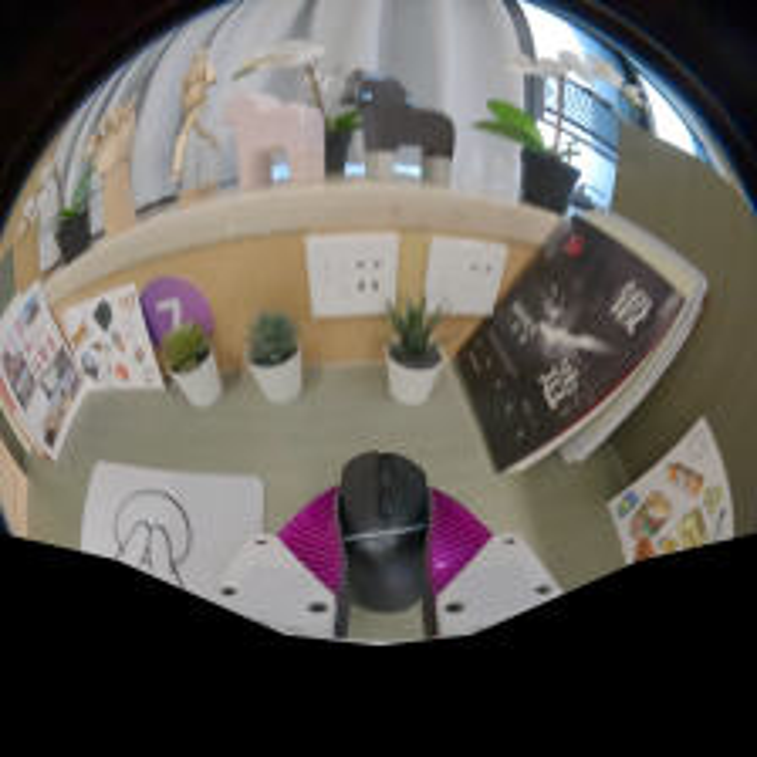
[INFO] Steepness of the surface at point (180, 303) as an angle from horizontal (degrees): 88°
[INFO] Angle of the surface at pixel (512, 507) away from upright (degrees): 90°
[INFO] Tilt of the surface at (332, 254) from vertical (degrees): 1°
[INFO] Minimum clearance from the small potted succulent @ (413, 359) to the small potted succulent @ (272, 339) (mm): 88 mm
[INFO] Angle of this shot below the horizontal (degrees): 44°
